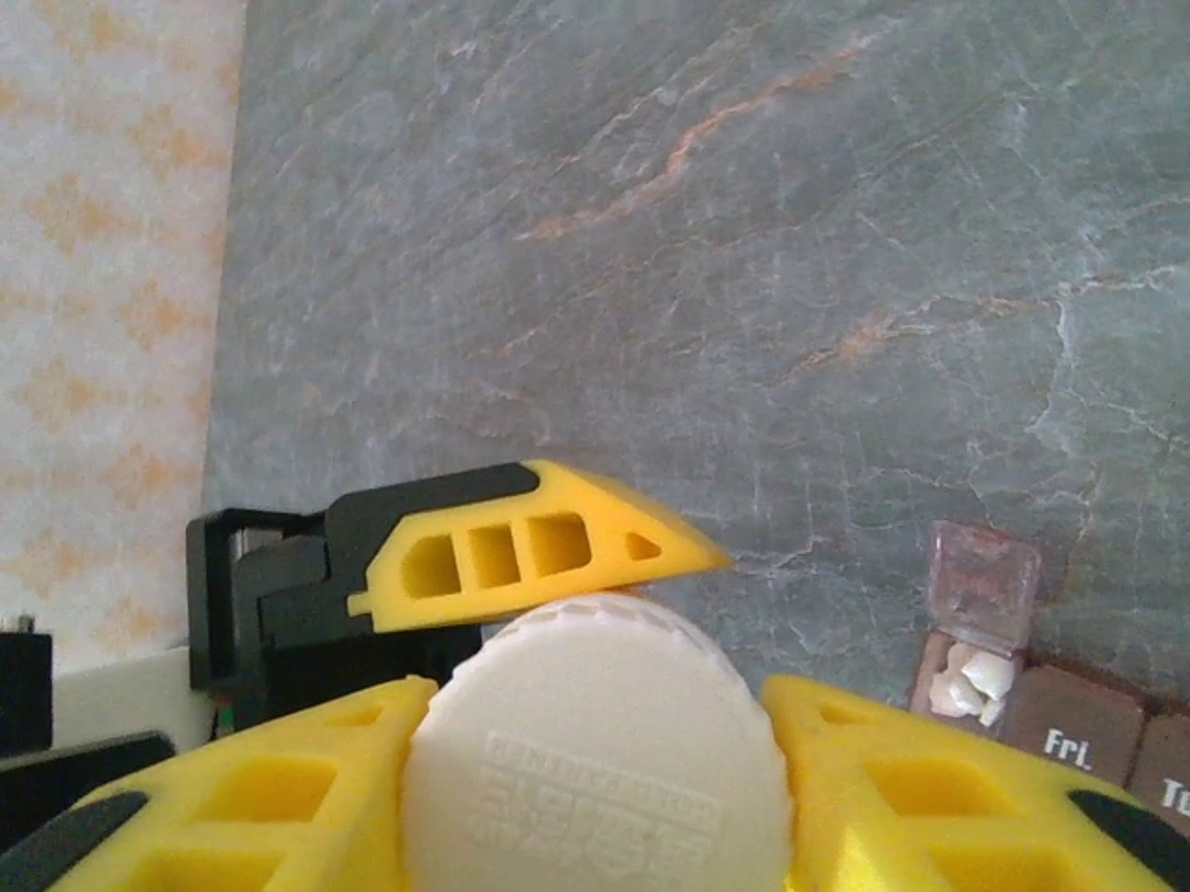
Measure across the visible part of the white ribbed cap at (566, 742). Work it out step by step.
Physical span: about 3.8 cm
Edge pixels: (413, 742), (774, 742)
Span in the image = 774 - 413 = 361 px
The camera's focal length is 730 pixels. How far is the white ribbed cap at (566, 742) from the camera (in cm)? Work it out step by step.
Distance from the camera = focal length * physical span / span in the image = 730 * 3.8 / 361 = 7.7 cm
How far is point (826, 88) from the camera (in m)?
0.26
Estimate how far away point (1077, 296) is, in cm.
21.1
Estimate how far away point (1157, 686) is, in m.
0.20
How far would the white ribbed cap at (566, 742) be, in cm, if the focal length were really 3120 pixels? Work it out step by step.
Distance from the camera = focal length * physical span / span in the image = 3120 * 3.8 / 361 = 32.8 cm
